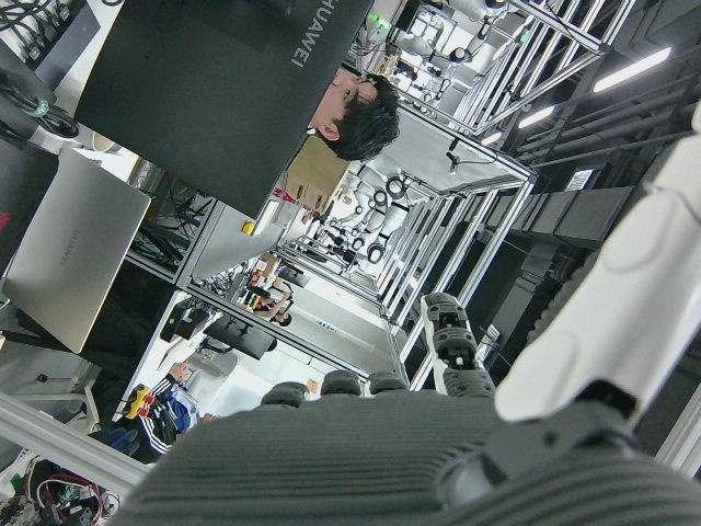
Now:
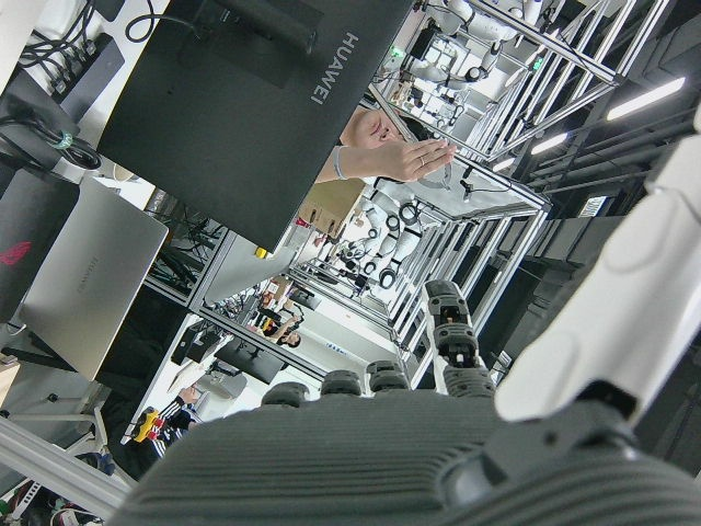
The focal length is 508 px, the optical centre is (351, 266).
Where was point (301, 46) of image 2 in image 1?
[280, 6]
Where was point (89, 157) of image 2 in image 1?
[66, 125]
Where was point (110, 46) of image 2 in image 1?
[84, 11]
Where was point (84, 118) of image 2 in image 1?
[60, 87]
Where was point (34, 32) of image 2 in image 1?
out of view
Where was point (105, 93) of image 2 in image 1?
[81, 60]
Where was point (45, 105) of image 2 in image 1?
[19, 71]
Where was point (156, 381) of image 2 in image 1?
[145, 359]
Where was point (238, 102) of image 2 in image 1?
[217, 66]
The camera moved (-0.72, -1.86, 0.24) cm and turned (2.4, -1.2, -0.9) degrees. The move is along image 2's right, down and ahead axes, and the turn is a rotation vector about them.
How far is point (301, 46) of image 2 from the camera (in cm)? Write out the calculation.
Match in image 1: (280, 6)
Lens distortion: small
Corrected for the turn = (280, 6) rotated by (-2.4, 1.2, 0.9) degrees = (296, 32)
Shift in y = 32 − 46 = -14 px
Pixels from centre = 32 − 266 = -234 px
Depth = (focal length × move down − pixels from centre × move ahead) ÷ shift = (508 × (-1.86) − (-234) × 0.24) ÷ (-14) = (-944.88 − (-56.16)) ÷ (-14) = -888.72 ÷ (-14) = 63.5 cm
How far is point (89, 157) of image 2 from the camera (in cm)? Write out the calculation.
Match in image 1: (66, 125)
Lens distortion: small
Corrected for the turn = (66, 125) rotated by (-2.4, 1.2, 0.9) degrees = (85, 145)
Shift in y = 145 − 157 = -12 px
Pixels from centre = 145 − 266 = -121 px
Depth = (focal length × move down − pixels from centre × move ahead) ÷ shift = (508 × (-1.86) − (-121) × 0.24) ÷ (-12) = (-944.88 − (-29.04)) ÷ (-12) = -915.84 ÷ (-12) = 76.3 cm
